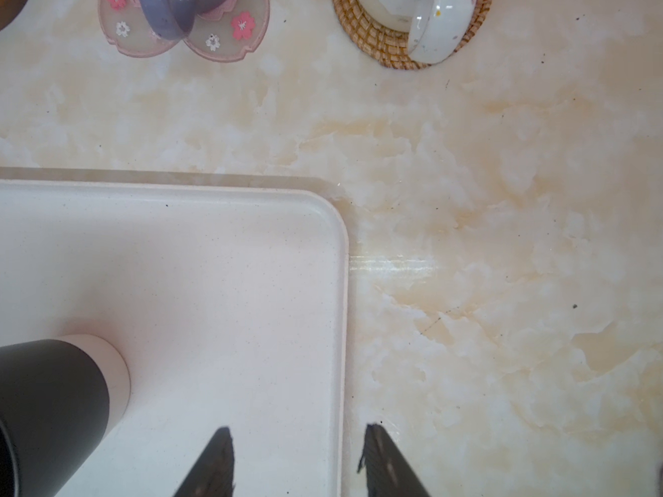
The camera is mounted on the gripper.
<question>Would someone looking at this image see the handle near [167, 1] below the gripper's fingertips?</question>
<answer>No.</answer>
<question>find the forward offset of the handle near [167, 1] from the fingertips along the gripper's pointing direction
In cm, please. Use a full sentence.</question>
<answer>The axial distance from the jaws to the handle near [167, 1] is 14.3 cm.</answer>
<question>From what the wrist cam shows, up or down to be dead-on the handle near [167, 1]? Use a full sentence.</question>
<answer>In image space, the end effector points at the handle near [167, 1] after moving up.</answer>
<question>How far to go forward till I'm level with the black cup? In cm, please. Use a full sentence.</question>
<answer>The approach-axis offset between the TCP and the black cup is 3.5 cm.</answer>
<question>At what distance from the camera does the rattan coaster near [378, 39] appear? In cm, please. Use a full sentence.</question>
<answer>From where the picture was taken, the rattan coaster is about 22.6 cm away.</answer>
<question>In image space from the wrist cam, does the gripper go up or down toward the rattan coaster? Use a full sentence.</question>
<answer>To line up on the rattan coaster, the camera view shows the gripper should go up.</answer>
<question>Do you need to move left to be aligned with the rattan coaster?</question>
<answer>no</answer>
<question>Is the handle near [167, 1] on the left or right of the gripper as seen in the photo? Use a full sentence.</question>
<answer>Relative to the end effector, the handle near [167, 1] falls on the left.</answer>
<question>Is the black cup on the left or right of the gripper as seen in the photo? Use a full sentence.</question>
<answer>For alignment with the black cup, the direction of travel is left.</answer>
